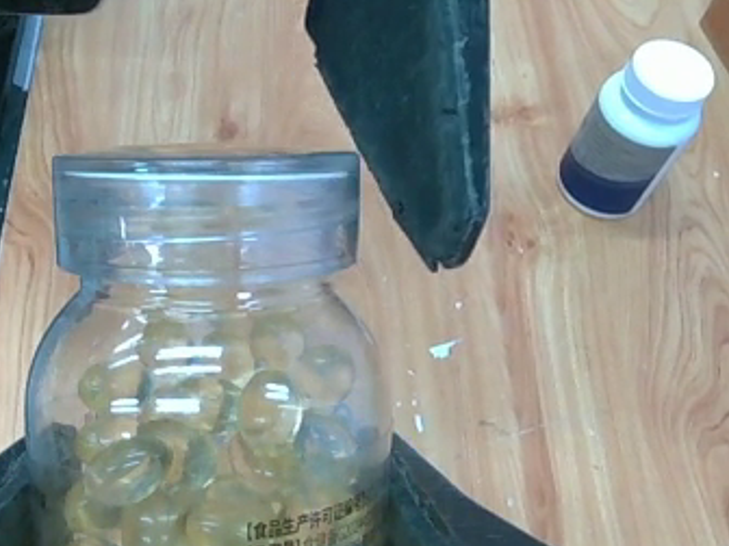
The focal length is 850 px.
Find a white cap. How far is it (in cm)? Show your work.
Location: (667, 79)
Edges: (629, 60), (705, 98)
Apparent size = sqrt((705 - 629)**2 + (98 - 60)**2) = 85 px
Actual size ~ 3.8 cm
Depth = focal length * actual size / apparent size = 850 * 3.8 / 85 = 38.0 cm
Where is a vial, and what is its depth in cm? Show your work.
Location: (643, 118)
Edges: (581, 210), (690, 48)
Apparent size = sqrt((690 - 581)**2 + (210 - 48)**2) = 195 px
Actual size ~ 9.5 cm
Depth = focal length * actual size / apparent size = 850 * 9.5 / 195 = 41.4 cm
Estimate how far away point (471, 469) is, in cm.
38.9
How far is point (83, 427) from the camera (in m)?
0.098
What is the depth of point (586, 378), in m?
0.414
